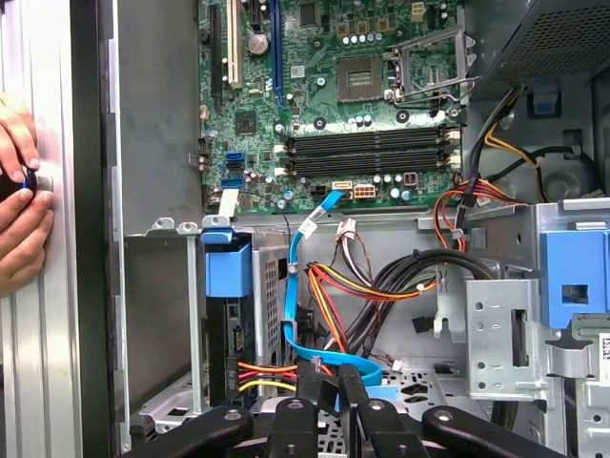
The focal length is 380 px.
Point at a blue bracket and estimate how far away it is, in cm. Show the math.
Pixel: (575, 255)
Edges: (575, 231), (575, 313)
Apparent size = 313 - 231 = 82 px
Real size ~ 3.8 cm
Distance = focal length * real size / apparent size = 380 * 3.8 / 82 = 17.6 cm
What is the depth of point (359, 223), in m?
0.354
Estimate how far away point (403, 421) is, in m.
0.111
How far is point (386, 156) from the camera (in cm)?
33.6
